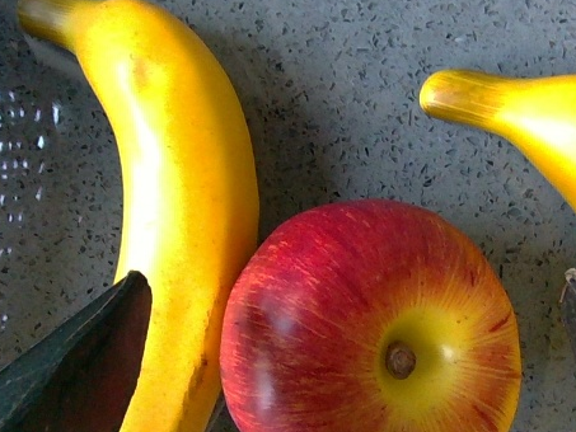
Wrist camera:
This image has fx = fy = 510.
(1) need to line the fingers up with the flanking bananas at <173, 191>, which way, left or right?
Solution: left
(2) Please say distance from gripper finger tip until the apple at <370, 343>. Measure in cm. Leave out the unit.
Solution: 1.3
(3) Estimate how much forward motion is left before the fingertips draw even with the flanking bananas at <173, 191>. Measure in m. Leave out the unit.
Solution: 0.045
